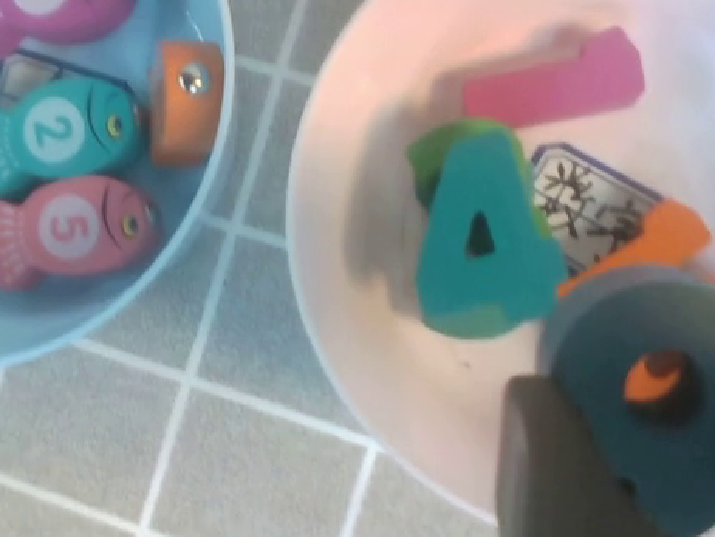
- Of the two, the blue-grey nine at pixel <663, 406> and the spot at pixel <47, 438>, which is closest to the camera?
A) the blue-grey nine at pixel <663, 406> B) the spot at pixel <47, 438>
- A
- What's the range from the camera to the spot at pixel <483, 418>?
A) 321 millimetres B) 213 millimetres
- B
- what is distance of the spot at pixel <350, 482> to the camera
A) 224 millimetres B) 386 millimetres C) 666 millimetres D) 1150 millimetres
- A
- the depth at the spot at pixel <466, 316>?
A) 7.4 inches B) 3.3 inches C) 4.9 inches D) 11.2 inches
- A
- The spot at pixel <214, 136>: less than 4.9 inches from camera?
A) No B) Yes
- A
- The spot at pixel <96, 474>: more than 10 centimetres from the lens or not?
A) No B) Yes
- B
